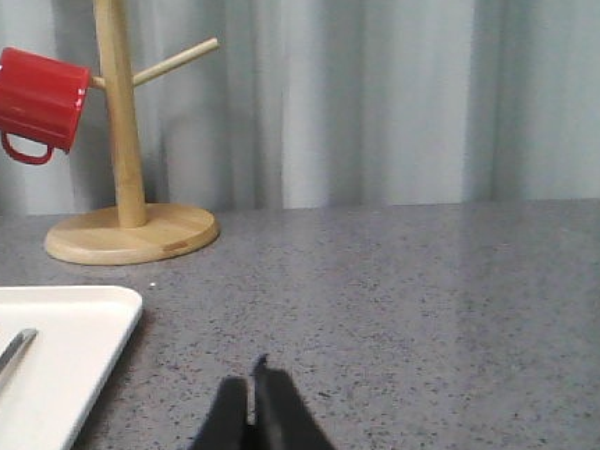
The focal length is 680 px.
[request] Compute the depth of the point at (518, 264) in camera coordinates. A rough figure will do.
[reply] Somewhere near 20 in.
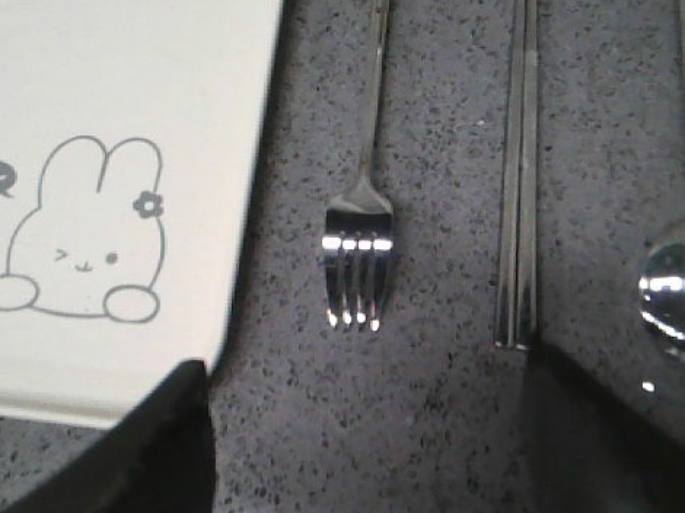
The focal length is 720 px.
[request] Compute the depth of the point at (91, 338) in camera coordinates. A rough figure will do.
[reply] Somewhere near 10 in.
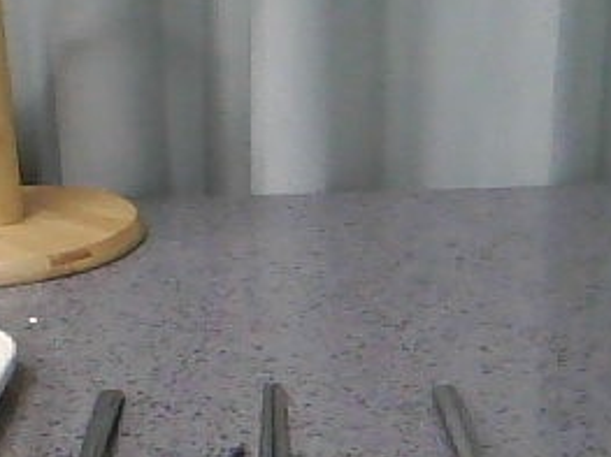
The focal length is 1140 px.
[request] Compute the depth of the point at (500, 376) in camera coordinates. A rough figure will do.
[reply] Somewhere near 17 in.
